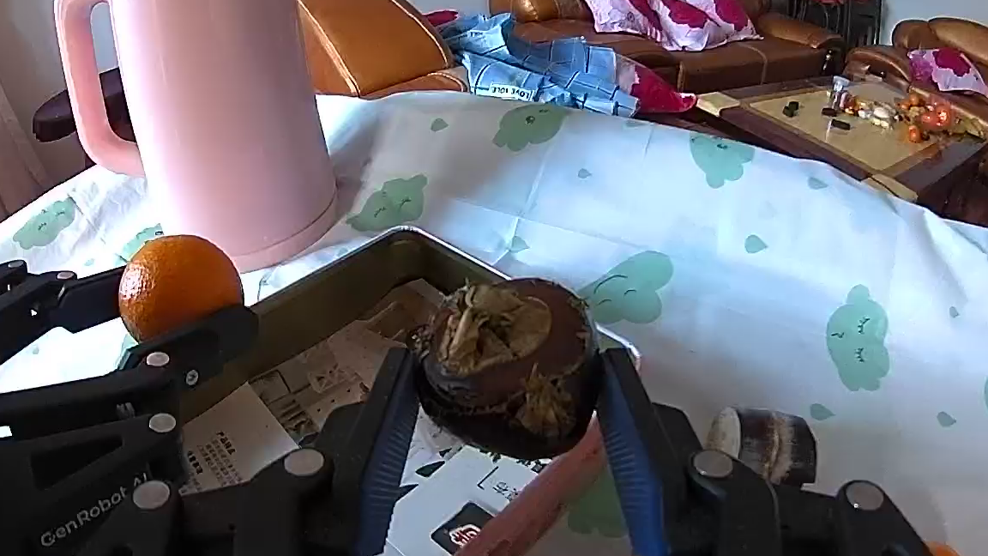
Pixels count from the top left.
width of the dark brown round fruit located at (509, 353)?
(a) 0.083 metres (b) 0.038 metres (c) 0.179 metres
(b)
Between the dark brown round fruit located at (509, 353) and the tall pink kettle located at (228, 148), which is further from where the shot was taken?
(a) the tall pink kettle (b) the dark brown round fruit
(a)
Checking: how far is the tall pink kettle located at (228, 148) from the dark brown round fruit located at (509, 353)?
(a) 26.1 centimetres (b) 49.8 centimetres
(a)
